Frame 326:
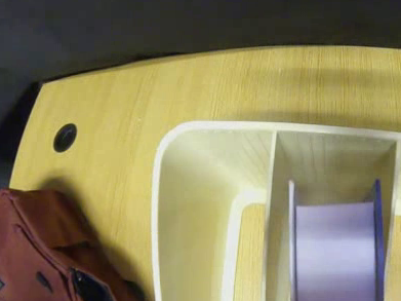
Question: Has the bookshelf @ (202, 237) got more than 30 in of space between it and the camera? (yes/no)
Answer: No

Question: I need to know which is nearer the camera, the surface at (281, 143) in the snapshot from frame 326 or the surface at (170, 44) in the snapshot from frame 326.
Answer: The surface at (281, 143) in the snapshot from frame 326 is closest.

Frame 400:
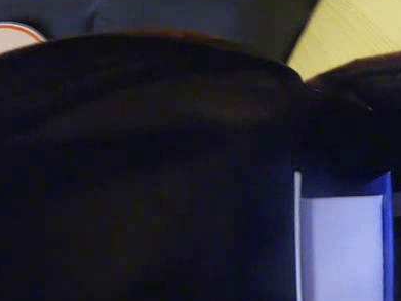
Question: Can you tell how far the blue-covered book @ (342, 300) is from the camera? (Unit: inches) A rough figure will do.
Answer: 4 in.

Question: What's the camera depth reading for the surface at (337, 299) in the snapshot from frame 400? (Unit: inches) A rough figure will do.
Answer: Estimated at 4 in.

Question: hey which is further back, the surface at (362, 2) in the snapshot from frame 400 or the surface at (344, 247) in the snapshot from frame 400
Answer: The surface at (362, 2) in the snapshot from frame 400 lies farther out.

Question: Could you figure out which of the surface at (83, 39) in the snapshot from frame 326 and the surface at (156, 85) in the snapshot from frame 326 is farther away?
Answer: The surface at (156, 85) in the snapshot from frame 326 is further.

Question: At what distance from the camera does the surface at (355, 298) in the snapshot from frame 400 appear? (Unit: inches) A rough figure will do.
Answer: Maybe 4 in.

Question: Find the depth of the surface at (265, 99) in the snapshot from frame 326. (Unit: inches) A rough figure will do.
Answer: Its depth is about 18 in.

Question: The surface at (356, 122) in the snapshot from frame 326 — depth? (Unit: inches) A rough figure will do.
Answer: Depth: 15 in.

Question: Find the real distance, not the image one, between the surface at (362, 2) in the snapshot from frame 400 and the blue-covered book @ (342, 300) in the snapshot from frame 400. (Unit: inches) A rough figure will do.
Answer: I'd say 15 in.

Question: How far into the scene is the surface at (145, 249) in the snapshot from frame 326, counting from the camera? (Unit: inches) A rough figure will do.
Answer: 17 in or so.

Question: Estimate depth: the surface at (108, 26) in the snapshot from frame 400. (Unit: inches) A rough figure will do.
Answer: 16 in from the camera.

